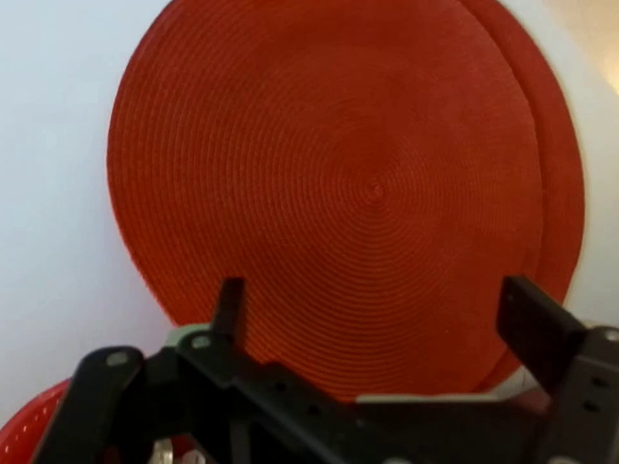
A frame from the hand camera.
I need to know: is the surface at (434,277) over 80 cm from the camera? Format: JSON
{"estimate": false}

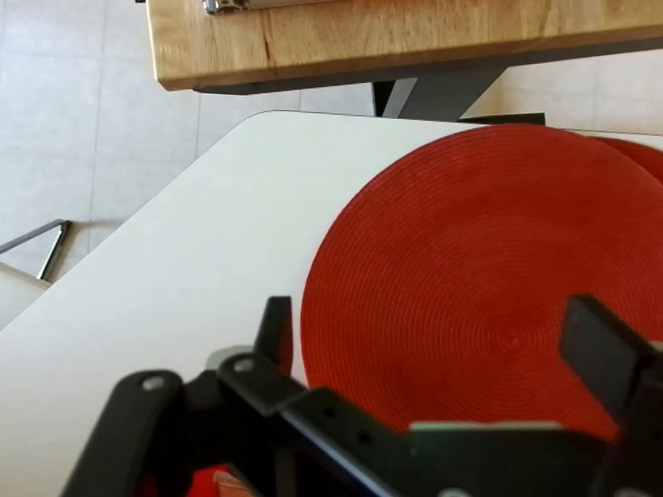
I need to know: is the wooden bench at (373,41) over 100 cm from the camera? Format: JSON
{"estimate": false}

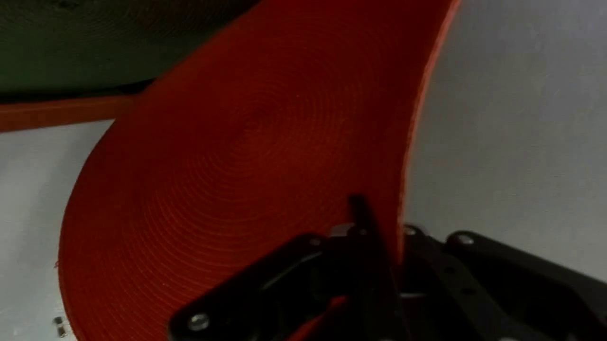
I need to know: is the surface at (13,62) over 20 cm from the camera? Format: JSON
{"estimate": true}

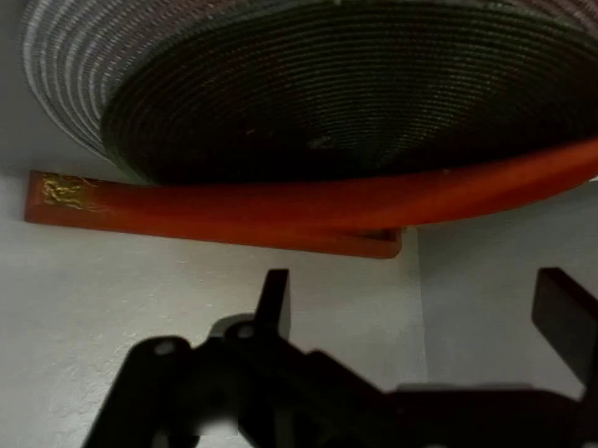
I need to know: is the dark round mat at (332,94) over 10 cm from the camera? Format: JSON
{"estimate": true}

